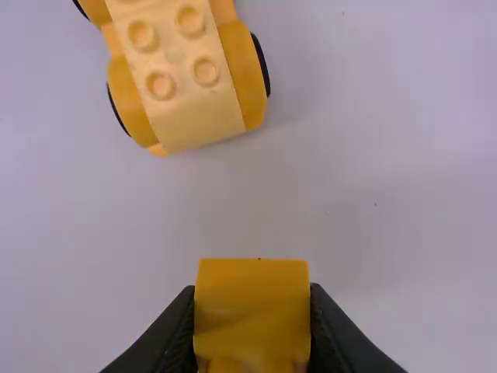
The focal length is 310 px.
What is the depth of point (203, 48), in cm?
10.0
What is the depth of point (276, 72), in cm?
14.1
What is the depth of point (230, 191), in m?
0.15
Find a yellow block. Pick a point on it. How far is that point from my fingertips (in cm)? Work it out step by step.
Where the fingertips would meet: pixel (251, 301), depth ≈ 9.5 cm
Yellow block: pixel (252, 284), depth ≈ 8.6 cm
Forward = object depth - fingertip depth = 8.6 - 9.5 = -0.9 cm
Right of the fingertips ≈ 0.0 cm
Down from the fingertips ≈ -0.8 cm
Straight-line distance = √(forward² + right² + down²) = √((-0.9)² + 0.0² + (-0.8)²) = 1.2 cm
